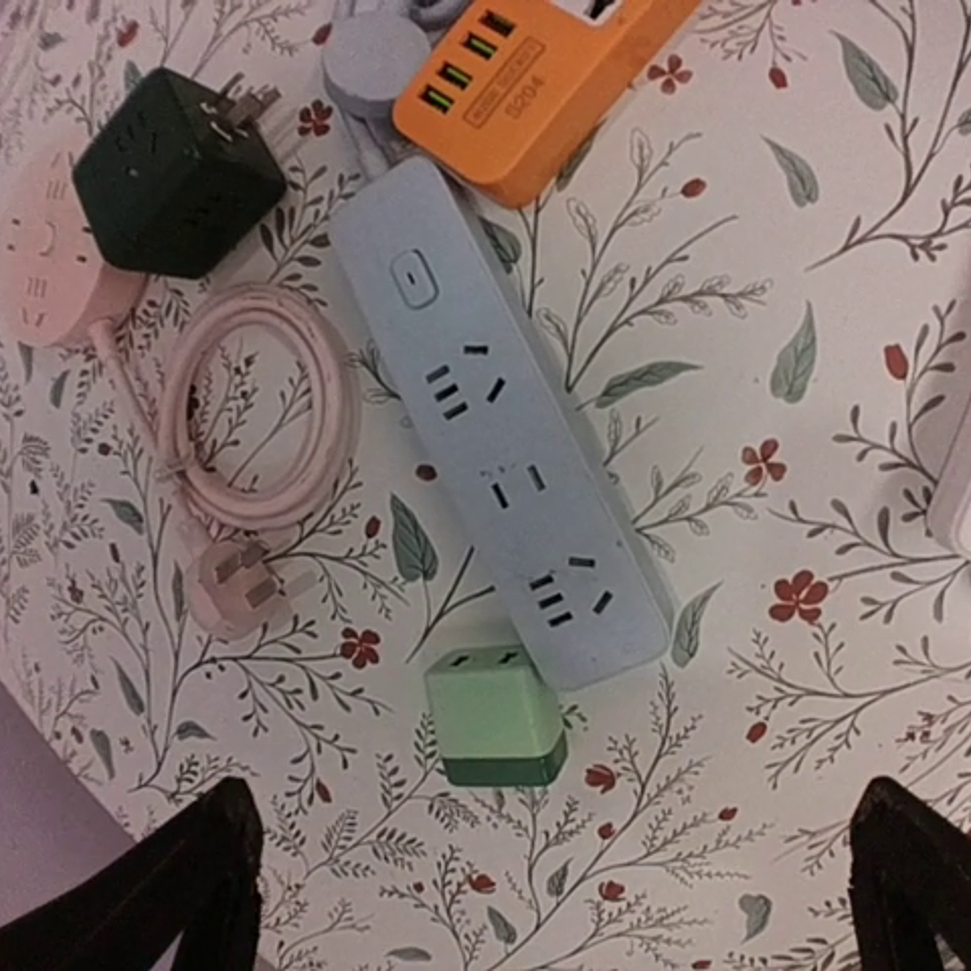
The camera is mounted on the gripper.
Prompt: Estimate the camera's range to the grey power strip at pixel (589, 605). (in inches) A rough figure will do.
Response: ~8 inches.

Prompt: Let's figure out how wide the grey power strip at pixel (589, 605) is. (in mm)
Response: ~43 millimetres.

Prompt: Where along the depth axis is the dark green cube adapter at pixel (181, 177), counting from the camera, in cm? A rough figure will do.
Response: ~19 centimetres.

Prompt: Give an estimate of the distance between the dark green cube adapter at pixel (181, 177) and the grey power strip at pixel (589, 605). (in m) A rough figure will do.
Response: ~0.19 metres.

